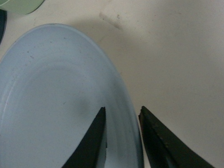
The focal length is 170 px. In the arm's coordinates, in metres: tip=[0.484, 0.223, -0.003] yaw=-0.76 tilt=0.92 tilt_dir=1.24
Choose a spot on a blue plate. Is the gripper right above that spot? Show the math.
Blue plate: pixel (52, 107)
Going straight down, the gripper lands at: (128, 112)
Error right in the image: about -0.075 m
Error up in the image: about 0.005 m
Image right, in the arm's axes = (cos(yaw), sin(yaw)) = (cos(-0.76), sin(-0.76)) = (0.725, -0.689)
Image up, in the arm's axes = (-sin(yaw), cos(yaw)) = (0.689, 0.725)
Move = error right * image right + error up * image up = -0.075 * (0.725, -0.689) + 0.005 * (0.689, 0.725) = (-0.051, 0.055) m
Target = tip + move = (0.484, 0.223) + (-0.051, 0.055) = (0.433, 0.278) m
Distance to move = sqrt((-0.051)^2 + 0.055^2) = 0.075 m
Lined up (within 0.02 m)? 0.075 >= 0.02, so no
